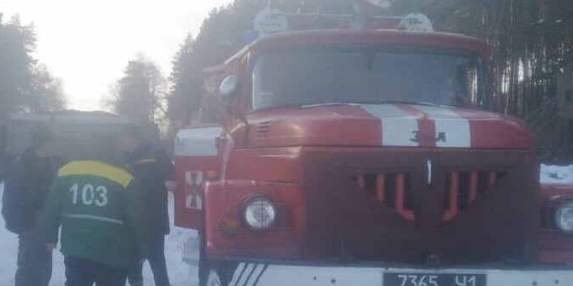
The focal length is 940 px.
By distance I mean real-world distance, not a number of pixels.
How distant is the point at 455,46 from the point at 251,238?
258 cm

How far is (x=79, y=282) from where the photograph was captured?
23.8 feet

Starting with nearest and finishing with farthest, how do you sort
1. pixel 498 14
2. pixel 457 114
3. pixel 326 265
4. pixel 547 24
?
pixel 326 265
pixel 457 114
pixel 547 24
pixel 498 14

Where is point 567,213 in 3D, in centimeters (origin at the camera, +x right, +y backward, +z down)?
(169, -585, 43)

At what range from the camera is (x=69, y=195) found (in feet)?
23.7

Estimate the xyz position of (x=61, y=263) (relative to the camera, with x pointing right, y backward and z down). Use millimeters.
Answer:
(-3019, -12432, 1614)

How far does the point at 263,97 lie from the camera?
22.7 ft

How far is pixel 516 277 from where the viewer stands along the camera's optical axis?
5.32m

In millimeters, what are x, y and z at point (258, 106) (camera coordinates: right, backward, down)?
(-204, -6906, -267)

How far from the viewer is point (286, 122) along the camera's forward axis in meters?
5.88

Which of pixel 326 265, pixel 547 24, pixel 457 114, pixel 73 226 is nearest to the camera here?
pixel 326 265

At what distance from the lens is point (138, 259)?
7.34m

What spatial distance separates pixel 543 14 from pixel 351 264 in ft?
101

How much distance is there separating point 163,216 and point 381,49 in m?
2.91

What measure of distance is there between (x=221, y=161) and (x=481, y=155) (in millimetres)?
2120

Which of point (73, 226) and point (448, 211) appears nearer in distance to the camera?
point (448, 211)

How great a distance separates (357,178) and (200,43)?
73002 mm

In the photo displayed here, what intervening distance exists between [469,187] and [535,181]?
433 mm

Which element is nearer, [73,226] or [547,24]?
[73,226]

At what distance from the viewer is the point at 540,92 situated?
4497cm

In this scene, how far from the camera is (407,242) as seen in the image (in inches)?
217

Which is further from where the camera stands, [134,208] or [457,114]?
[134,208]

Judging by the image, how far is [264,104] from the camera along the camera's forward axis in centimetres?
689
